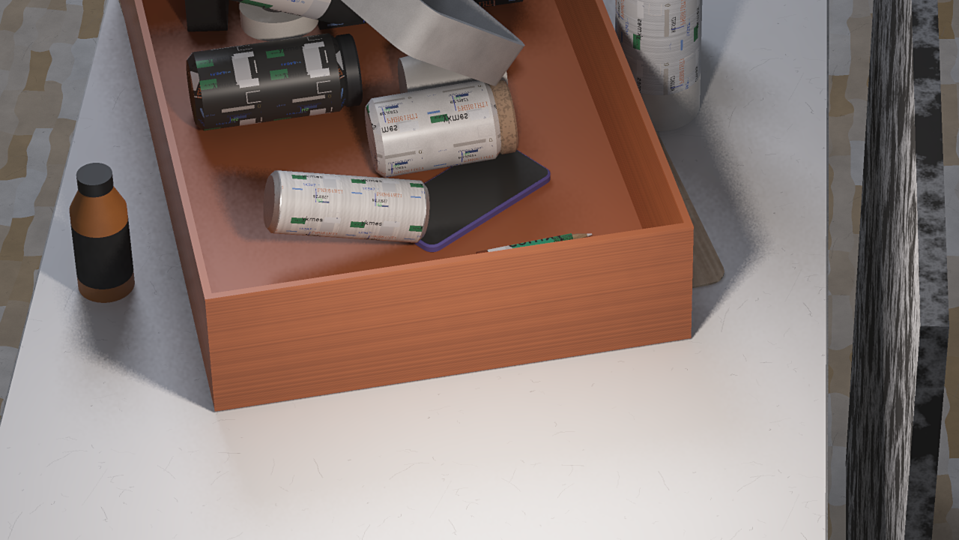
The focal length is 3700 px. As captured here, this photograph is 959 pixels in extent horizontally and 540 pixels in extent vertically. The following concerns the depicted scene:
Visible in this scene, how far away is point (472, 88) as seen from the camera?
3209 mm

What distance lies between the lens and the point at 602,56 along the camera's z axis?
3.243m

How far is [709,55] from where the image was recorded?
11.074 ft

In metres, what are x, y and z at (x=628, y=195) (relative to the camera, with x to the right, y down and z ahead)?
(0.130, -0.065, 3.215)

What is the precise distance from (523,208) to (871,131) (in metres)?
0.554

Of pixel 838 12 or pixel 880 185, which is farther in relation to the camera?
pixel 838 12

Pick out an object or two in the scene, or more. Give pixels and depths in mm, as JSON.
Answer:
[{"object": "phone", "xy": [477, 195], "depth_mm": 3206}]

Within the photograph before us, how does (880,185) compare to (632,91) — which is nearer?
(632,91)

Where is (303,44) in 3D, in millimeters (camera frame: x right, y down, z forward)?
(-156, -199, 3275)

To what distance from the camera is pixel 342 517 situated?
2921 millimetres

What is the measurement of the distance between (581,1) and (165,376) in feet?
1.775

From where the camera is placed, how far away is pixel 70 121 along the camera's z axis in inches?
181.22

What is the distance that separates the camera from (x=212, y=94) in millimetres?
3250

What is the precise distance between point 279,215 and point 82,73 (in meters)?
1.632

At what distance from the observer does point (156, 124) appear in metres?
3.210

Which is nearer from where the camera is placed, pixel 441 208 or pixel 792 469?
pixel 792 469

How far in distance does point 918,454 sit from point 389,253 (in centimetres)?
66.1

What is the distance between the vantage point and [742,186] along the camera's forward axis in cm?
322.9
